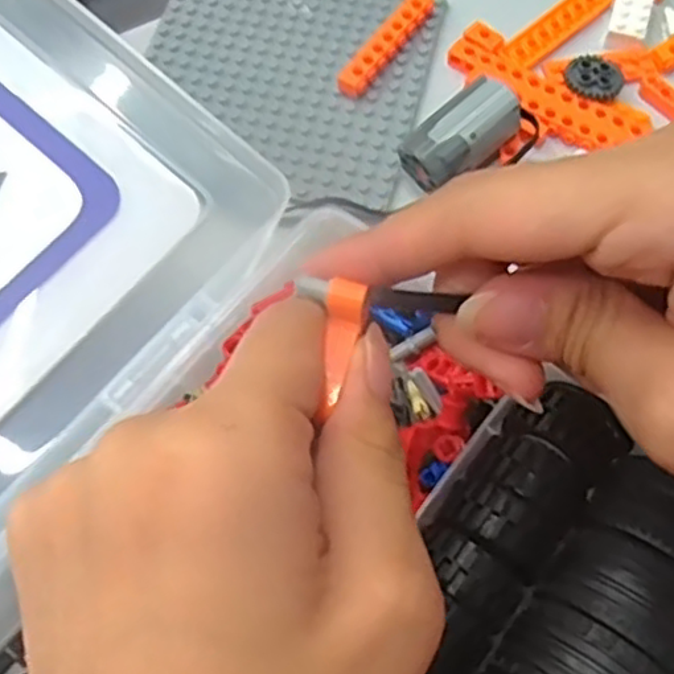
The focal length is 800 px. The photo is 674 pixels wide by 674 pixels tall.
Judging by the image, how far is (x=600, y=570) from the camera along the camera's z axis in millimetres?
188

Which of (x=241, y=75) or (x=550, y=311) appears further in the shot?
(x=241, y=75)

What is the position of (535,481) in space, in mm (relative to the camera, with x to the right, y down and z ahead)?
(51, 37, 207)

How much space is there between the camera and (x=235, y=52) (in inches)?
14.39

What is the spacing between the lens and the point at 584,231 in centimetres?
14.9

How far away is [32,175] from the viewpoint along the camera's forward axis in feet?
0.786

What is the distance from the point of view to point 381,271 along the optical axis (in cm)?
17.4

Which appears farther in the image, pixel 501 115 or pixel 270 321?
pixel 501 115

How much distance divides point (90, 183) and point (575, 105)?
21.1 cm

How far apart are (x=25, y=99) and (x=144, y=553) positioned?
0.169 metres

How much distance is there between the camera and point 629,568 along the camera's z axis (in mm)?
185

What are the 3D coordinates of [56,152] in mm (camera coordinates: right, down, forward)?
(-86, -56, 243)

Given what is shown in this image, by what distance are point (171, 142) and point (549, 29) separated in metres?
0.205

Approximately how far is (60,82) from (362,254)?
0.441 ft

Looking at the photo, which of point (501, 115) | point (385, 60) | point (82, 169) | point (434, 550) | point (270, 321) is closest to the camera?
point (270, 321)

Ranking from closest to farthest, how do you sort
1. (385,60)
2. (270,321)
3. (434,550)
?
(270,321)
(434,550)
(385,60)

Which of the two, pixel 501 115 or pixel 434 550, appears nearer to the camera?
pixel 434 550

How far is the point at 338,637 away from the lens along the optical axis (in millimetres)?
138

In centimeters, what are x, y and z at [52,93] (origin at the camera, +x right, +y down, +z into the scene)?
(-8.9, -7.6, 24.8)

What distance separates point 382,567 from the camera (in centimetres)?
14.4

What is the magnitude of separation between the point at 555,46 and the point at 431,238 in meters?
0.241

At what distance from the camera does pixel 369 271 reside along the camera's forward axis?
0.175m
